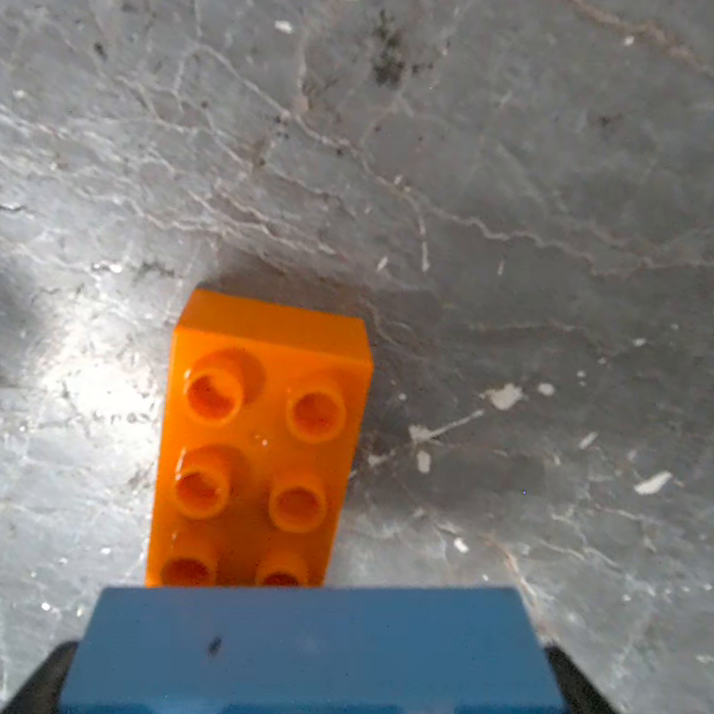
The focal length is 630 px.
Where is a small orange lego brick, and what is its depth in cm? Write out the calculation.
Pixel: (270, 368)
Edges: (162, 436), (352, 458)
Apparent span = sqrt((352 - 162)^2 + (458 - 436)^2) = 191 px
Actual span ≈ 3.1 cm
Depth = focal length * actual span / apparent span = 630 * 3.1 / 191 = 10.2 cm
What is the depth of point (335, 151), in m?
0.106
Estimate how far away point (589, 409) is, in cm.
12.2
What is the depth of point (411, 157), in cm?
10.6
